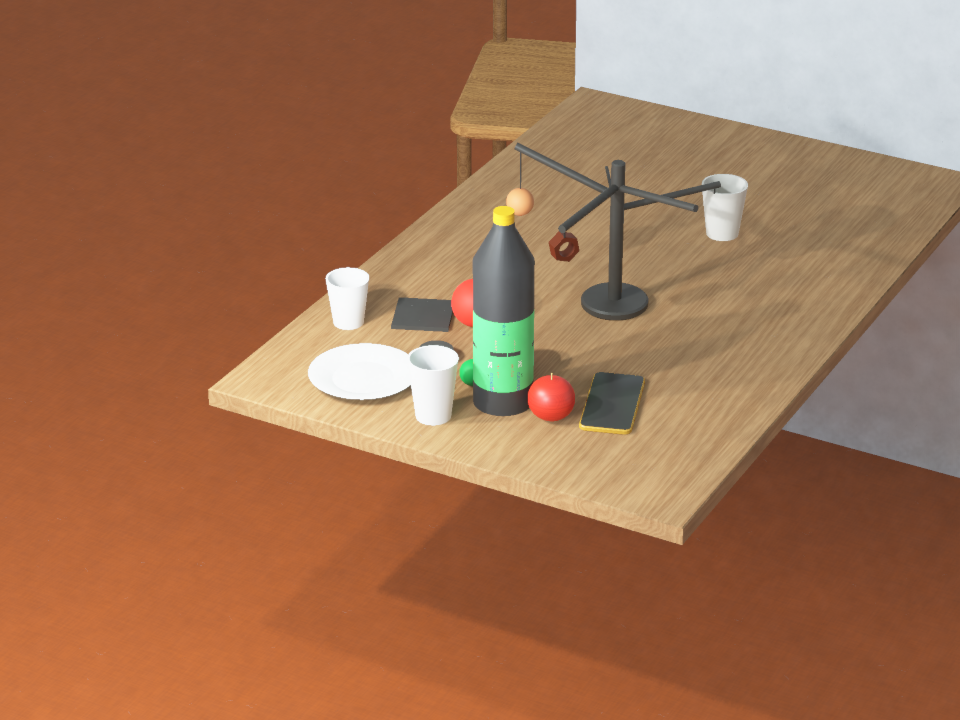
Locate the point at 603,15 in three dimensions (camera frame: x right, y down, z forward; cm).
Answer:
(21.9, -61.1, 485.5)

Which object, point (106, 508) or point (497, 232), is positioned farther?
point (106, 508)

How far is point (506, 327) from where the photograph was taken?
12.754 feet

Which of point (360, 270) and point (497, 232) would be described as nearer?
point (497, 232)

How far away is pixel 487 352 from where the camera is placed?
12.845 ft

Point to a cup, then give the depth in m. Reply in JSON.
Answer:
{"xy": [433, 383], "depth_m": 3.895}

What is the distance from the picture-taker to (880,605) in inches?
180.62

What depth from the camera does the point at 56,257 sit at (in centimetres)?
565.6

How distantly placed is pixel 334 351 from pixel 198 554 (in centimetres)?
76.3

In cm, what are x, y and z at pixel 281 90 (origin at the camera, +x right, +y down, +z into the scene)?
(-46.1, -62.6, 636.5)

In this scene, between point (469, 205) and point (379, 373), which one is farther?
point (469, 205)

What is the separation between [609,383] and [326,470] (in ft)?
3.446

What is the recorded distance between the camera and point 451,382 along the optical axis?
3.911 meters

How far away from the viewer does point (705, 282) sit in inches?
169.66

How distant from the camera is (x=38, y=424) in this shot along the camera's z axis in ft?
16.695

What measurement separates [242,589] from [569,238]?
0.978 metres

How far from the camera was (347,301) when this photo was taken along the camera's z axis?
414.8cm

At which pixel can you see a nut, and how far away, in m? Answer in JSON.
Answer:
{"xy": [570, 249], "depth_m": 4.059}

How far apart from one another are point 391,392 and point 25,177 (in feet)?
7.244
